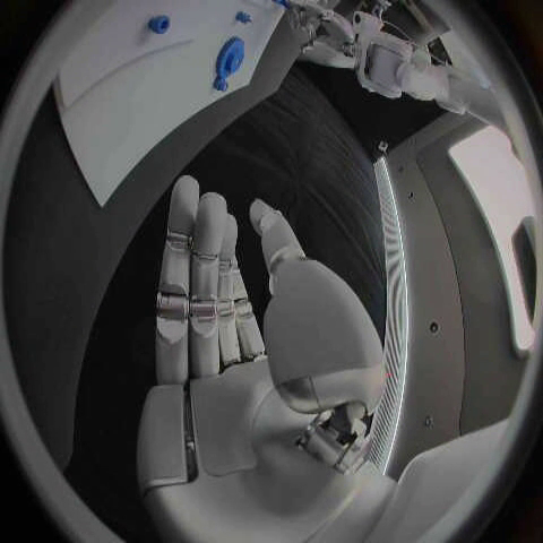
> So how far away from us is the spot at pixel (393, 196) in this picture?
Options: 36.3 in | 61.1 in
61.1 in
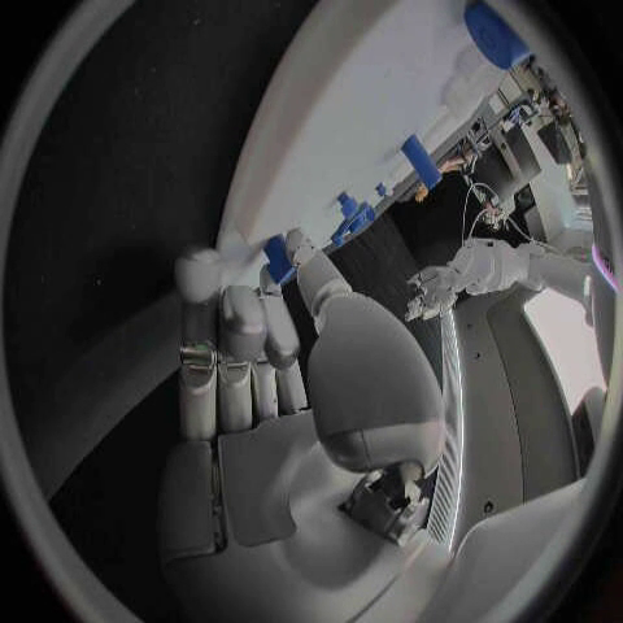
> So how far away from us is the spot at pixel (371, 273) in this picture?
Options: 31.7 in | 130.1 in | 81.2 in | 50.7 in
50.7 in
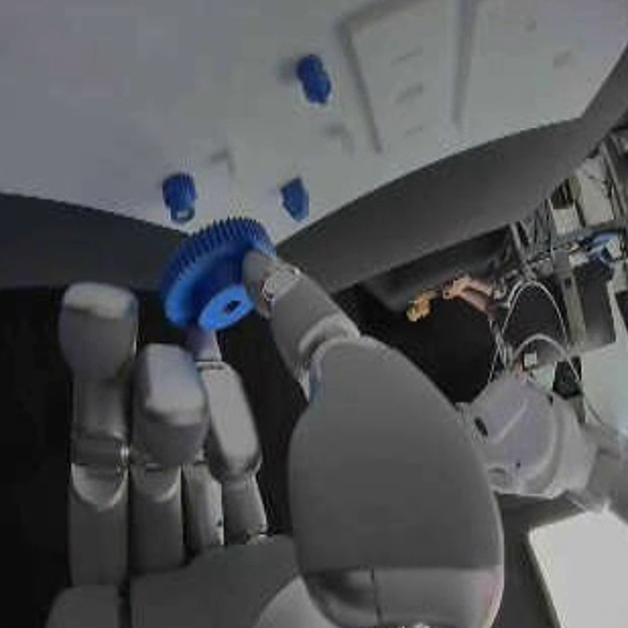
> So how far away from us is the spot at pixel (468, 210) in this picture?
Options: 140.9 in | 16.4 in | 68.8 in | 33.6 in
16.4 in
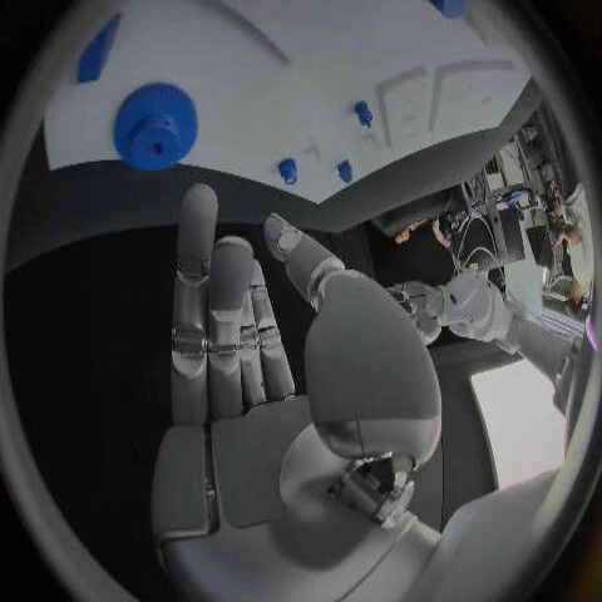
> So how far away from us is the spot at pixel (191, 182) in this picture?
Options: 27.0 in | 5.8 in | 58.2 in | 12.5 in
5.8 in
